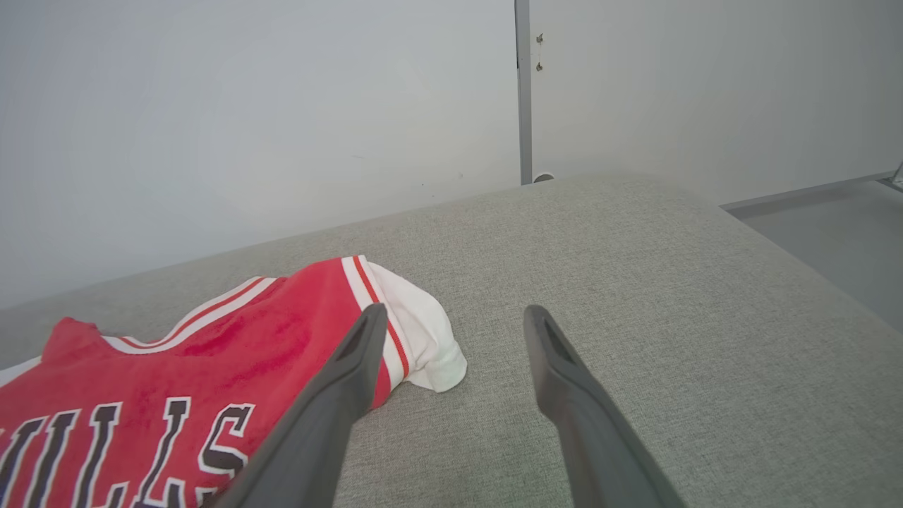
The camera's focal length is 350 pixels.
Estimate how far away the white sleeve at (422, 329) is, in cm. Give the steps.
Real size: about 6.9 cm
Edges: (406, 280), (443, 391)
Apparent size = sqrt((443 - 406)^2 + (391 - 280)^2) = 117 px
Distance from the camera = focal length * real size / apparent size = 350 * 6.9 / 117 = 20.6 cm
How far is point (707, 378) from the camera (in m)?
0.189
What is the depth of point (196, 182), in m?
0.495
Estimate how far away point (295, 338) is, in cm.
21.0
